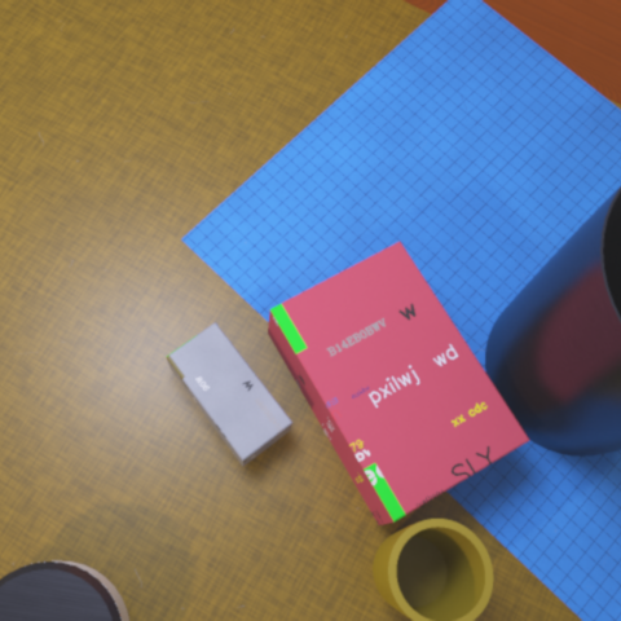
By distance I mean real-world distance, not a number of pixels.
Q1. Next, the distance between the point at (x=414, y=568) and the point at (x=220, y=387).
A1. 15.6 centimetres.

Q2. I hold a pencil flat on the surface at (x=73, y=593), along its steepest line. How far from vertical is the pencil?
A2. 90 degrees.

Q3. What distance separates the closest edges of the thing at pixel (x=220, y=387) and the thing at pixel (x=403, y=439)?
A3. 1.8 centimetres.

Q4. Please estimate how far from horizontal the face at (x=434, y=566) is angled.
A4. 0 degrees.

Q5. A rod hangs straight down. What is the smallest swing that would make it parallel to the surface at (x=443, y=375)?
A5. 90 degrees.

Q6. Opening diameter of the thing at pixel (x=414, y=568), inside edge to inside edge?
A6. 4.5 centimetres.

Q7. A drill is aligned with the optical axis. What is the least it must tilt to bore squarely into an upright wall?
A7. 72 degrees.

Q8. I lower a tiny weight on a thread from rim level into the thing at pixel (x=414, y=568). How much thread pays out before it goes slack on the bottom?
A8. 6.5 centimetres.

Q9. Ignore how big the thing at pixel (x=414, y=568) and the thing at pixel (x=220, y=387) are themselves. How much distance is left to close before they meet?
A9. 8.4 centimetres.

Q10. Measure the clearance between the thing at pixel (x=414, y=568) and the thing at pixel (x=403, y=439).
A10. 0.6 centimetres.

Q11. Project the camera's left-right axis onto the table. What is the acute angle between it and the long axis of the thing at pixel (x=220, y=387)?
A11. 52 degrees.

